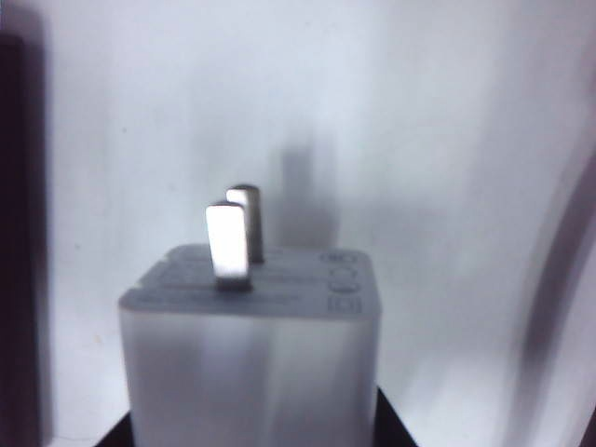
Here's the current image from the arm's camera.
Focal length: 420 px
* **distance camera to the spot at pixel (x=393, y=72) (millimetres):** 88
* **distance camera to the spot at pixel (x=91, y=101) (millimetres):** 100
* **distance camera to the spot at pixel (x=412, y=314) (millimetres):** 110
